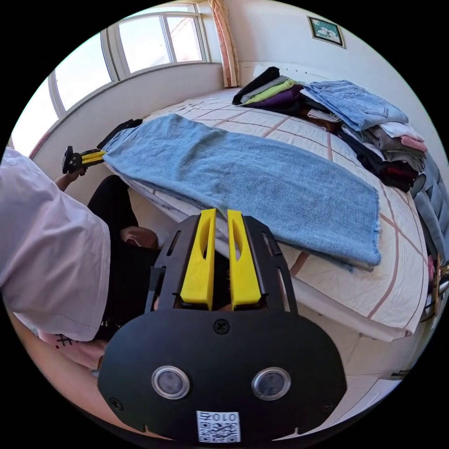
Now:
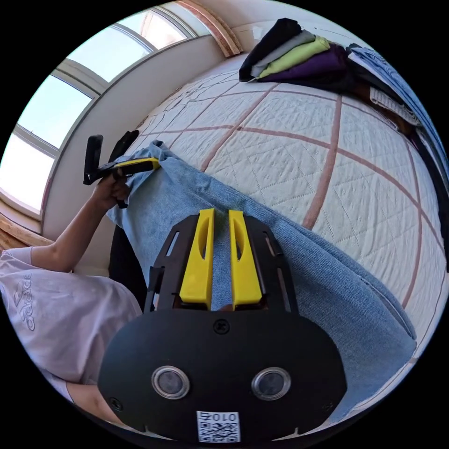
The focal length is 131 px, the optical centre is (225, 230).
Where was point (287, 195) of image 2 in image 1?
[248, 135]
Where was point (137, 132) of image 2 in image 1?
[140, 121]
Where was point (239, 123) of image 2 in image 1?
[228, 119]
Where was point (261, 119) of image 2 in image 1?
[240, 119]
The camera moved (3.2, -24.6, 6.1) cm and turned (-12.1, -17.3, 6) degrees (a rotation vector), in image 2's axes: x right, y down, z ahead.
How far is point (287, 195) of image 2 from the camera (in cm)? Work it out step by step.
In image 1: (248, 135)
Lens distortion: too large to triangulate
Depth ≈ 12.3 cm
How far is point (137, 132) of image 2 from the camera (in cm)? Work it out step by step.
In image 1: (140, 121)
Lens distortion: too large to triangulate
Depth ≈ 50.5 cm
